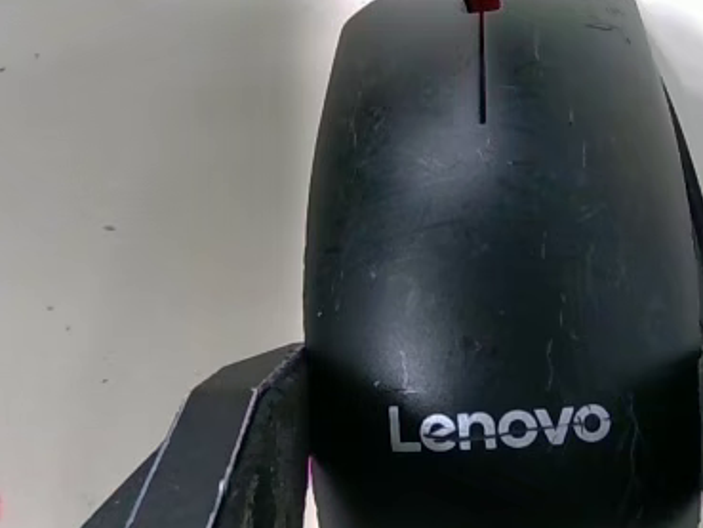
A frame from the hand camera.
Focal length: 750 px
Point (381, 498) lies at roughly 8.8 cm from the camera.
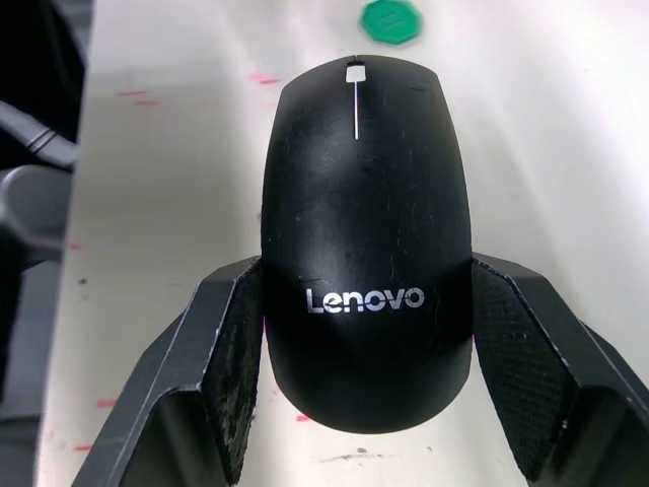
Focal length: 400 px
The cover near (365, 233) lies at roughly 8.6 cm from the camera.
